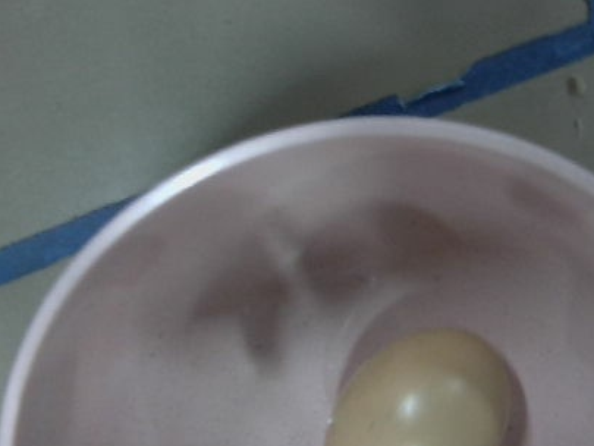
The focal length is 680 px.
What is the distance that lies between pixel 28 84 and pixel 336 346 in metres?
0.11

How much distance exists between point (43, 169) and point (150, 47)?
4.4 cm

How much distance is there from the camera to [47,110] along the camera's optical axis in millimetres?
186

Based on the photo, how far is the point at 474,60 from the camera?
0.18 metres

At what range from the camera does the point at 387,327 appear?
0.618 feet

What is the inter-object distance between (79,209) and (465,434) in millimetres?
119

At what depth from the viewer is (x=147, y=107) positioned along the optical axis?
184 millimetres

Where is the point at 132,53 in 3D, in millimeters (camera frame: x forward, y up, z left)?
(181, 44, 42)

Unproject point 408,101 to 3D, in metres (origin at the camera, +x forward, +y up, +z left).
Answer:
(0.180, 0.032, -0.030)

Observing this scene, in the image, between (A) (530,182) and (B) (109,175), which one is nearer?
(A) (530,182)

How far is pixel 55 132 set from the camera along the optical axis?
0.612ft

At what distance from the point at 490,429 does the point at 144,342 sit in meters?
0.09

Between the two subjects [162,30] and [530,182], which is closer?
[530,182]

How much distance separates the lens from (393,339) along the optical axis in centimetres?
18.7

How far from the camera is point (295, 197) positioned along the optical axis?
168 mm

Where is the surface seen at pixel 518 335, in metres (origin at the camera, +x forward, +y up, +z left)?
(0.181, -0.031, -0.061)

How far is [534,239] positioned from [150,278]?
9.5 centimetres

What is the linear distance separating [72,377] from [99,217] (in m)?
0.05

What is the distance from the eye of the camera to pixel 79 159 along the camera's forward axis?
0.19 m

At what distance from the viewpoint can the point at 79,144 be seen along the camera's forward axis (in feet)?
0.61

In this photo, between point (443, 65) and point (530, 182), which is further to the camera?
point (443, 65)
